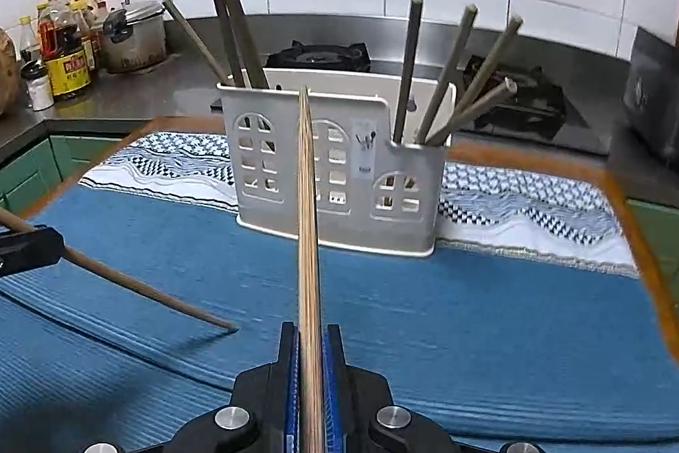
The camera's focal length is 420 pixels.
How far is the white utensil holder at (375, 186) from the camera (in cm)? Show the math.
Real size ≈ 18.6 cm
Edges: (229, 147), (443, 170)
Size in the image = √((443 − 229)² + (170 − 147)²) = 215 px
Depth = focal length × real size / size in the image = 420 × 18.6 / 215 = 36.3 cm
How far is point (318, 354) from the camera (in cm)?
11.6
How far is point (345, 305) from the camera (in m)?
0.33
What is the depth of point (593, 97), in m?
0.87
